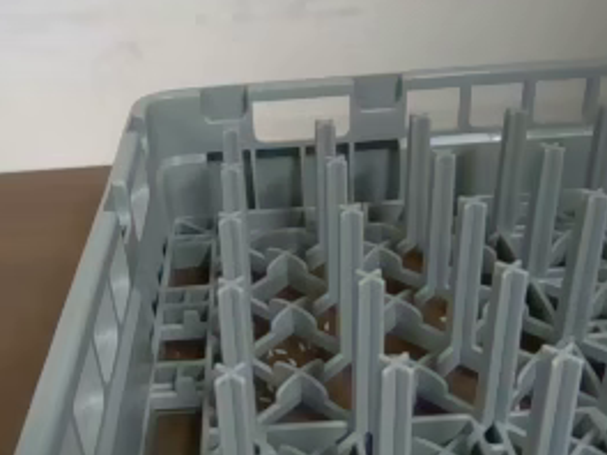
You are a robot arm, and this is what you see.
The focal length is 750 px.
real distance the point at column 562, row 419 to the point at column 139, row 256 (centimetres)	20.4
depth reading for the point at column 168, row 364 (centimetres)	36.4
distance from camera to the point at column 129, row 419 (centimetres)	30.2
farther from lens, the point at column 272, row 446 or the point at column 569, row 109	point at column 569, row 109
